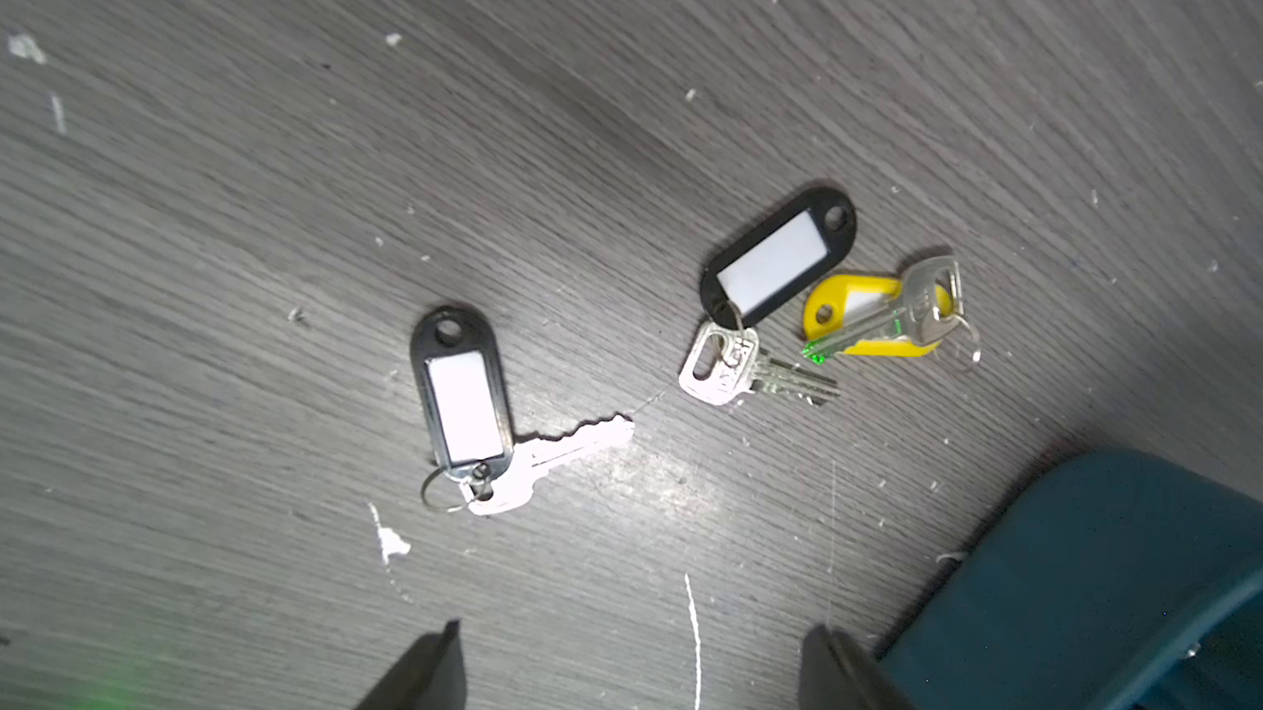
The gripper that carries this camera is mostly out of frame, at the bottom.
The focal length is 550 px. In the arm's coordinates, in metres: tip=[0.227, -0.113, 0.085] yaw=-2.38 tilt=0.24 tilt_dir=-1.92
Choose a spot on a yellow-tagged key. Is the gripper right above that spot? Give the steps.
Yellow-tagged key: at (846, 296)
Where the gripper would land: (563, 445)
Error right in the picture: about 0.085 m
Error up in the picture: about 0.038 m
Picture right, in the arm's axes = (cos(yaw), sin(yaw)) = (cos(-2.38), sin(-2.38)) = (-0.724, -0.690)
Picture up, in the arm's axes = (-sin(yaw), cos(yaw)) = (0.690, -0.724)
Move = error right * picture right + error up * picture up = 0.085 * (-0.724, -0.690) + 0.038 * (0.690, -0.724) = (-0.035, -0.086) m
New position = tip + move = (0.227, -0.113) + (-0.035, -0.086) = (0.192, -0.199) m
Length of the move = sqrt((-0.035)^2 + (-0.086)^2) = 0.093 m
Lined up (within 0.02 m)? 0.093 >= 0.02, so no
